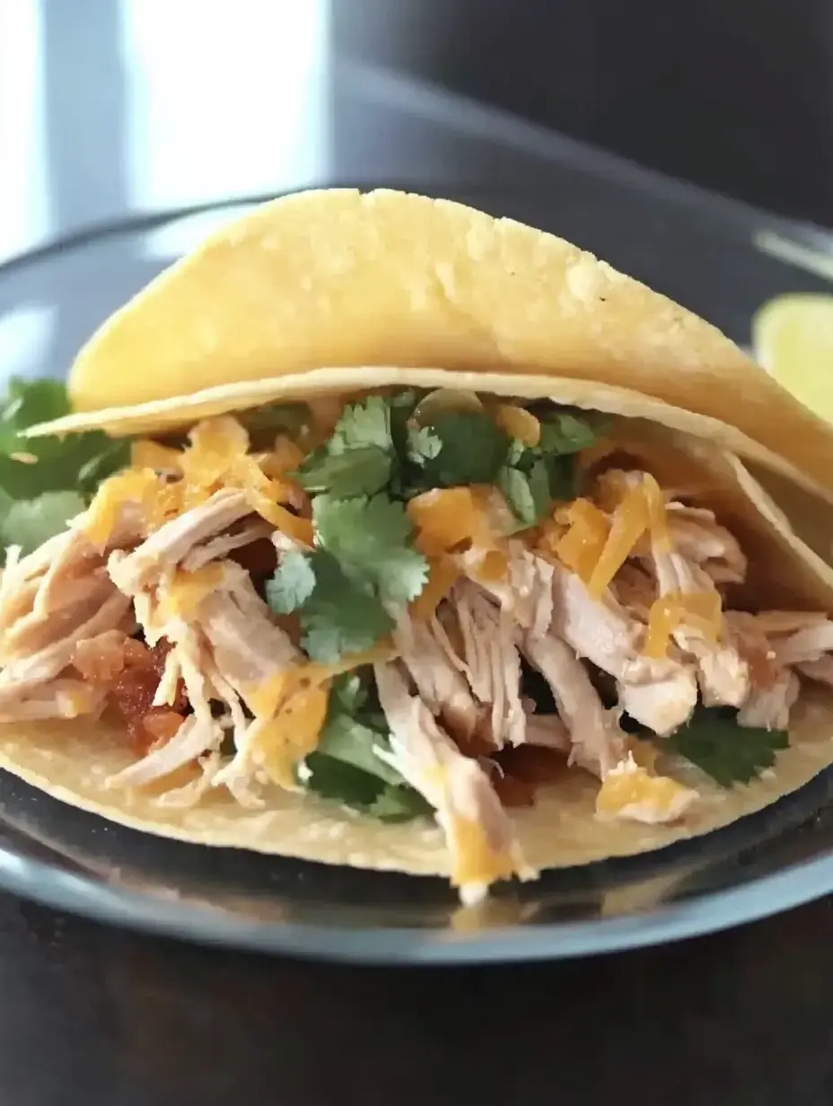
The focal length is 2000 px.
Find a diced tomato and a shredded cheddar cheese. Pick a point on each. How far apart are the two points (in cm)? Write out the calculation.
Diced tomato: at (143, 695), depth ≈ 33.8 cm
Shredded cheddar cheese: at (628, 528), depth ≈ 32.7 cm
Difference in the image plane ≈ 8.5 cm
Depth difference = 33.8 - 32.7 = 1.1 cm
Distance = √(difference in the image plane² + depth difference²) = √(8.5² + 1.1²) = 8.6 cm
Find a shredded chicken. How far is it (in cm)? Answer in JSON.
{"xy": [449, 790], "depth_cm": 30.6}
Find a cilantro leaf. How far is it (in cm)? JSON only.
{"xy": [724, 745], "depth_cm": 32.8}
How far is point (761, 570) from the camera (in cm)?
34.9
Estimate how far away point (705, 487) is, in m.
0.34
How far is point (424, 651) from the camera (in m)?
0.32
